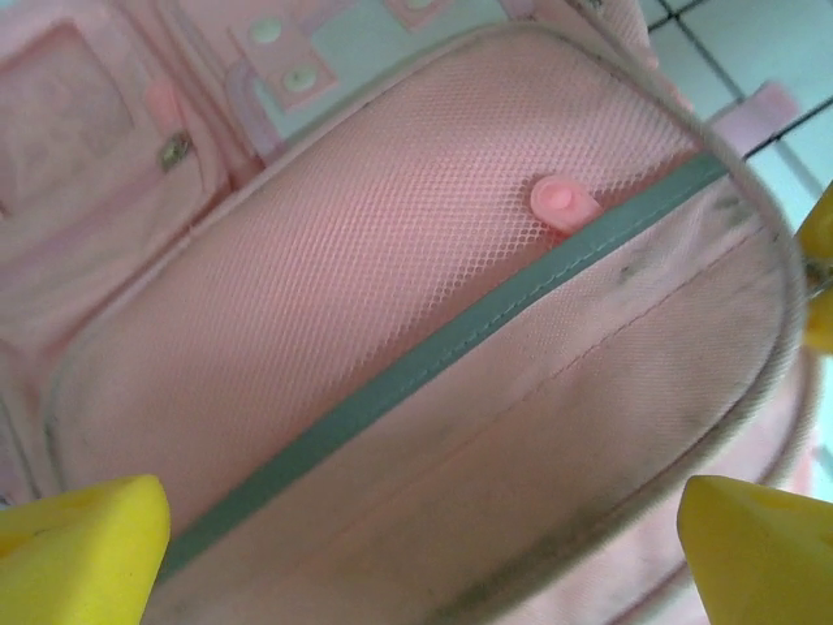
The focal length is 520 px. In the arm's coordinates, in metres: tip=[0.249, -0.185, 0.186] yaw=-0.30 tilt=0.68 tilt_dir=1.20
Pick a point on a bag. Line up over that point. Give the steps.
Bag: pixel (423, 384)
Spot straight below the gripper: (412, 483)
Error right in the image ≈ 0.003 m
Error up in the image ≈ 0.024 m
Image right, in the arm's axes = (cos(yaw), sin(yaw)) = (cos(-0.30), sin(-0.30)) = (0.955, -0.296)
Image up, in the arm's axes = (-sin(yaw), cos(yaw)) = (0.296, 0.955)
Move = error right × image right + error up × image up = 0.003 × (0.955, -0.296) + 0.024 × (0.296, 0.955) = (0.010, 0.022) m
New position = tip + move = (0.249, -0.185) + (0.010, 0.022) = (0.259, -0.163) m
Distance to move = √(0.010² + 0.022²) = 0.024 m
Already lined up (within 0.02 m)? 0.024 ≥ 0.02, so no
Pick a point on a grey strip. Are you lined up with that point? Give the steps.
Grey strip: pixel (614, 228)
Spot straight below the gripper: (412, 483)
Error right in the image ≈ 0.050 m
Error up in the image ≈ 0.062 m
Image right, in the arm's axes = (cos(yaw), sin(yaw)) = (cos(-0.30), sin(-0.30)) = (0.955, -0.296)
Image up, in the arm's axes = (-sin(yaw), cos(yaw)) = (0.296, 0.955)
Move = error right × image right + error up × image up = 0.050 × (0.955, -0.296) + 0.062 × (0.296, 0.955) = (0.066, 0.044) m
New position = tip + move = (0.249, -0.185) + (0.066, 0.044) = (0.315, -0.141) m
Distance to move = √(0.066² + 0.044²) = 0.079 m
Lined up (within 0.02 m)? 0.079 ≥ 0.02, so no
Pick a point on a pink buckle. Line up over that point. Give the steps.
Pink buckle: pixel (562, 202)
Spot straight below the gripper: (412, 483)
Error right in the image ≈ 0.040 m
Error up in the image ≈ 0.073 m
Image right, in the arm's axes = (cos(yaw), sin(yaw)) = (cos(-0.30), sin(-0.30)) = (0.955, -0.296)
Image up, in the arm's axes = (-sin(yaw), cos(yaw)) = (0.296, 0.955)
Move = error right × image right + error up × image up = 0.040 × (0.955, -0.296) + 0.073 × (0.296, 0.955) = (0.060, 0.058) m
New position = tip + move = (0.249, -0.185) + (0.060, 0.058) = (0.309, -0.127) m
Distance to move = √(0.060² + 0.058²) = 0.083 m
Already lined up (within 0.02 m)? 0.083 ≥ 0.02, so no
